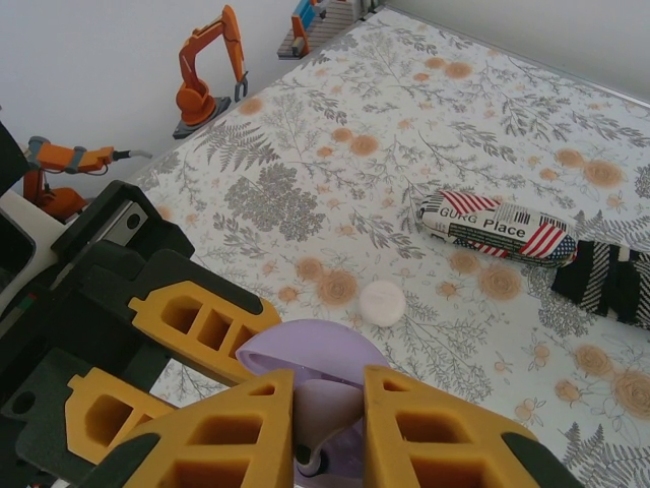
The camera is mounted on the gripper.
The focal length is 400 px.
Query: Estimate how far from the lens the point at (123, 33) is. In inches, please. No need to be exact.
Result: Somewhere near 22 inches.
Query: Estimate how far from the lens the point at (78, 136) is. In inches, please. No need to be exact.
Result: Somewhere near 24 inches.
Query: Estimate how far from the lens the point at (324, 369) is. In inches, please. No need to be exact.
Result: Somewhere near 4 inches.
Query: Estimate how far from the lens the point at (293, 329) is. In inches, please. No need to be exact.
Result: Somewhere near 4 inches.
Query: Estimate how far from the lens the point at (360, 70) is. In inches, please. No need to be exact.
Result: Somewhere near 26 inches.
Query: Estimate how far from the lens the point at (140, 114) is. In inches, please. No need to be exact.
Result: Somewhere near 25 inches.
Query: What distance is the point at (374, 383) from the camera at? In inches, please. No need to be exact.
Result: Looks like 3 inches.
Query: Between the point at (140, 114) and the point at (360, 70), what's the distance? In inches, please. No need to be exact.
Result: roughly 14 inches
